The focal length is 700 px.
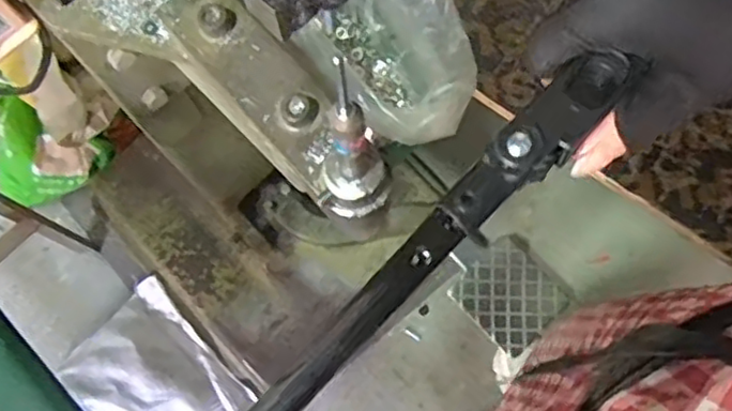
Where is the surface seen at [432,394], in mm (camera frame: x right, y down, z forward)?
(114, 321, 1199)

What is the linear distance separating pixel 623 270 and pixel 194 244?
745mm

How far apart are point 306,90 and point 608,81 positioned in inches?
7.52

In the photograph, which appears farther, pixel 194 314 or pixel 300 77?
pixel 194 314

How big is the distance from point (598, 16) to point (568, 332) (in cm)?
53.7

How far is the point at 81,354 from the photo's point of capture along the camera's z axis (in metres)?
1.162

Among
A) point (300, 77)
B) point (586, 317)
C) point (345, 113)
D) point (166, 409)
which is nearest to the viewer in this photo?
point (345, 113)

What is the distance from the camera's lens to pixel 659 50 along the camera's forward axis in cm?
27.7

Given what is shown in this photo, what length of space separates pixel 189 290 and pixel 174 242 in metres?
0.087

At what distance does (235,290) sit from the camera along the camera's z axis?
1.157m

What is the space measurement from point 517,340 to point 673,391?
0.756 metres

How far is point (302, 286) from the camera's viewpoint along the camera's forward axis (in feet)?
3.768

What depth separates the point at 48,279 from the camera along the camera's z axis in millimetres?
1314

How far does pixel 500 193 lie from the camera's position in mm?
288

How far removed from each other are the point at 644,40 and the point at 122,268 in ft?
3.765

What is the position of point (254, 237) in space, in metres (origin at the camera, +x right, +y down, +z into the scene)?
(-0.171, 0.048, 1.079)

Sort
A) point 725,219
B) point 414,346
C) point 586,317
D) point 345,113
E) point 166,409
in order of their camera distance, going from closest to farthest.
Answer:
1. point 345,113
2. point 725,219
3. point 586,317
4. point 166,409
5. point 414,346

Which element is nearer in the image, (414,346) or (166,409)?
(166,409)

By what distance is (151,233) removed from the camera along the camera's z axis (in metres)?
1.181

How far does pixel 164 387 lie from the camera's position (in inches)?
43.87

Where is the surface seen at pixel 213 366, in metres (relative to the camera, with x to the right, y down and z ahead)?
(-0.252, 0.266, 1.165)

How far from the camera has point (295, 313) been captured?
1168mm

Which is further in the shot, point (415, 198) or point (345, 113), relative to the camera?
point (415, 198)
